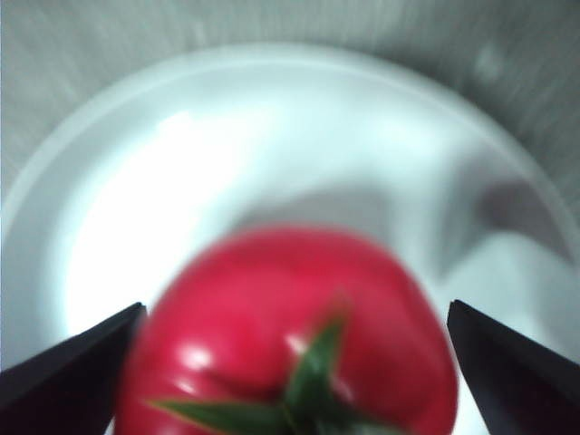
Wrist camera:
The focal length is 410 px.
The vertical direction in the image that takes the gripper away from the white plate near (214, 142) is down.
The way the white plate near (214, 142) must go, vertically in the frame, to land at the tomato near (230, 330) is down.
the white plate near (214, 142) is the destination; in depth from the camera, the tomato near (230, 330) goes farther
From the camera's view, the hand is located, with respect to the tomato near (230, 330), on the right.
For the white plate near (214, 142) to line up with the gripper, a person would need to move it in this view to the right.
